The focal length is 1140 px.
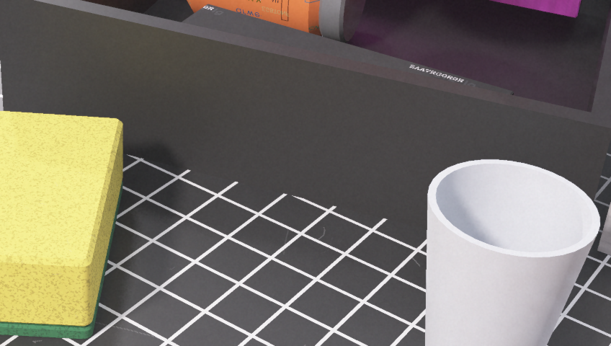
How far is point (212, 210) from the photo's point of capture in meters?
0.549

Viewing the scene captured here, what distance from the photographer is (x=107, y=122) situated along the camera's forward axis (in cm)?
53.2

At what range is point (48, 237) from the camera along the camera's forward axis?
1.489 feet

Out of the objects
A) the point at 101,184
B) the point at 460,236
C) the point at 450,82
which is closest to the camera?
the point at 460,236

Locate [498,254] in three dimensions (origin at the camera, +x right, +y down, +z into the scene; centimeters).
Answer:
(6.9, 2.9, 41.0)

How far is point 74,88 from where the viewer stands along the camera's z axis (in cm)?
57.4

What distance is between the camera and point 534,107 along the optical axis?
50.7 cm

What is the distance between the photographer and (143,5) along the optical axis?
718mm

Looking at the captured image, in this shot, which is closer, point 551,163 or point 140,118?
point 551,163

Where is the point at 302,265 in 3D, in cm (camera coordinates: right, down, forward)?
(-0.1, 4.2, 51.9)

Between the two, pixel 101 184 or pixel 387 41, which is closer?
pixel 101 184

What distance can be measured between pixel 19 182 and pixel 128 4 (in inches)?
9.25

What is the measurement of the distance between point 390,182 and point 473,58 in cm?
18.9

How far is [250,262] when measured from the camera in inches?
20.38

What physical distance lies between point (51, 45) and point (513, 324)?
27.2 cm

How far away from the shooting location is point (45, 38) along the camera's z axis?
564 millimetres

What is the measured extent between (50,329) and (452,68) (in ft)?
1.072
